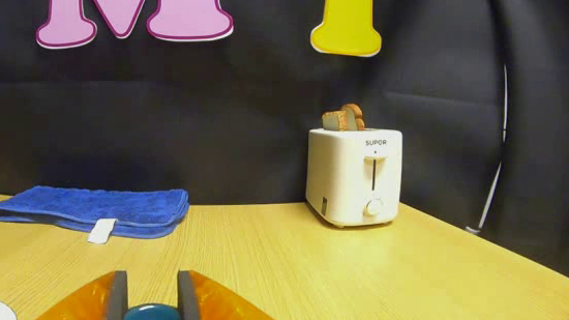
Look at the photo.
- Let me know the depth of pixel (163, 204). Answer in centimetres. A rough figure will do. Reply in plain English.
- That's 59 centimetres.
- Compute the norm of the vector from pixel (56, 161) to pixel (157, 207). Answer in centimetres. A rough figure will do. Reply in plain English.
- 27 centimetres
- Is pixel (78, 127) at less than 29 centimetres from the camera? (yes/no)
- No.
- Q: distance between pixel (199, 236) and pixel (78, 127)? Answer in centimetres. A rough figure will do. Reply in plain English.
- Estimated: 36 centimetres.
- How far back from the lens is pixel (157, 207)? Answer in centimetres. A rough figure will do. Reply in plain English.
- Maybe 58 centimetres.
